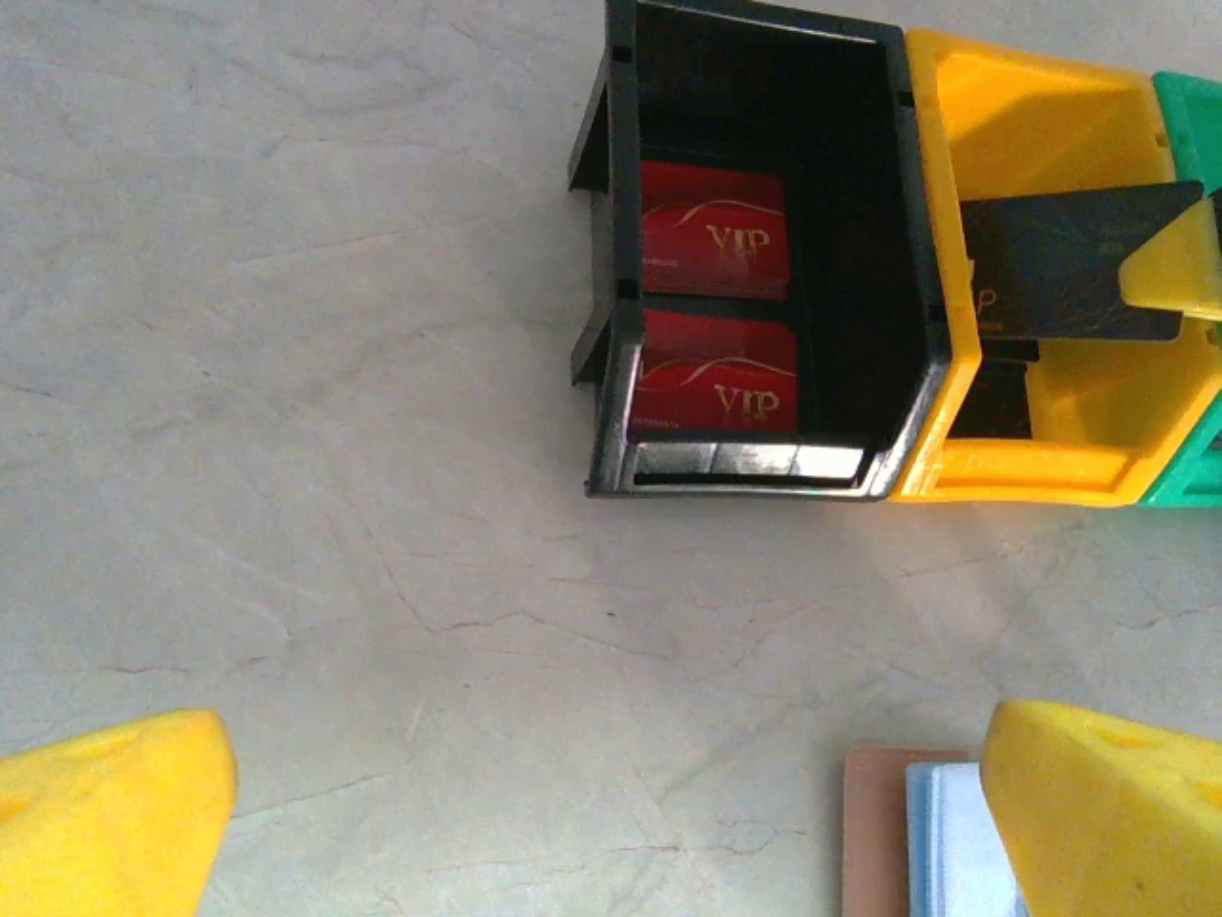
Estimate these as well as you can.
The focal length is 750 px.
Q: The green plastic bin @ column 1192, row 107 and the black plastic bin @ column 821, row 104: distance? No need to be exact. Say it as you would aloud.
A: sixteen centimetres
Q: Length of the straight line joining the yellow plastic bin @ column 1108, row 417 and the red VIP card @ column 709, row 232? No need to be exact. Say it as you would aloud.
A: nineteen centimetres
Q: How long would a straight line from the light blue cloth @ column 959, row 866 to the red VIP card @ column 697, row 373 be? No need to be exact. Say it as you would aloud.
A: twenty-one centimetres
